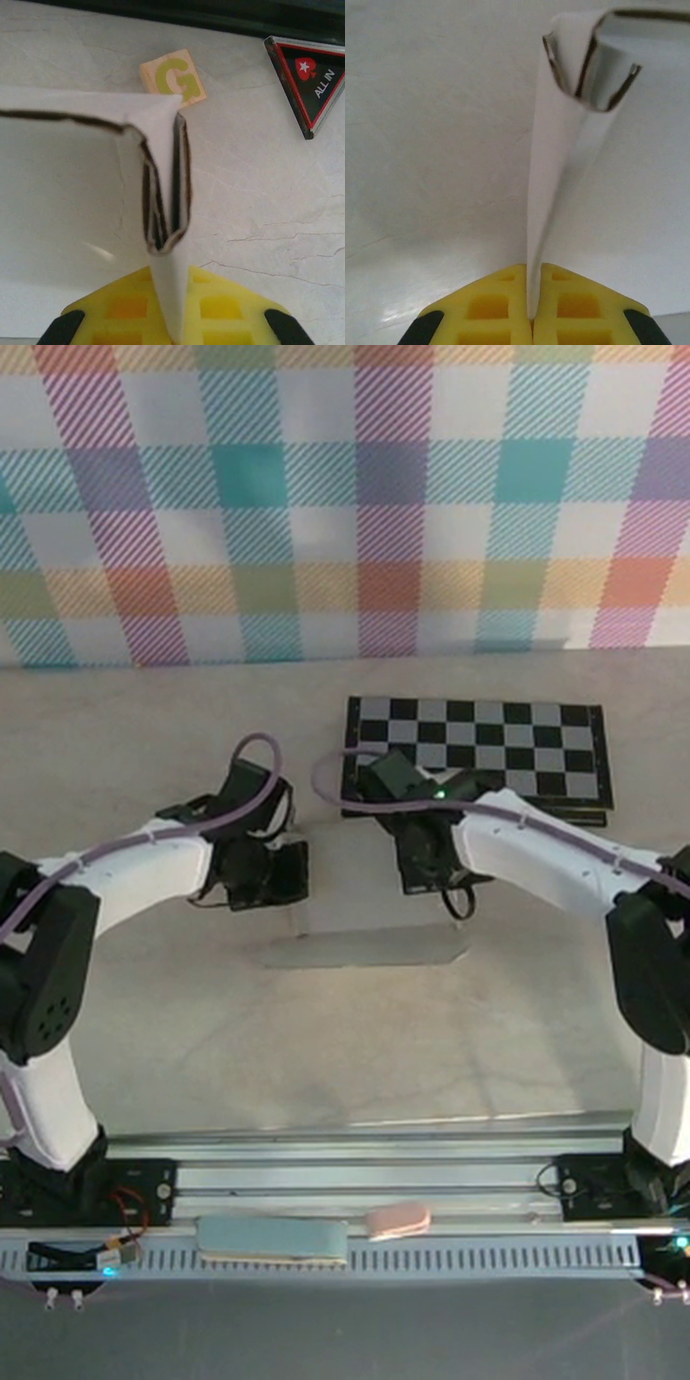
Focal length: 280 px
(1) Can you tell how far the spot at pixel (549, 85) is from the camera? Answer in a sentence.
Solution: In this image, the depth of the spot at pixel (549, 85) is roughly 4.4 inches.
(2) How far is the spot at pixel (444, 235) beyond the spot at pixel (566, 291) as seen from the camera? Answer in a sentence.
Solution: From the camera, the spot at pixel (444, 235) is more distant than the spot at pixel (566, 291) by 1.6 inches.
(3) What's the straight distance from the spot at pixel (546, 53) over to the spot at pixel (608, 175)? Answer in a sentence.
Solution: The Euclidean distance from the spot at pixel (546, 53) to the spot at pixel (608, 175) measures 2.4 inches.
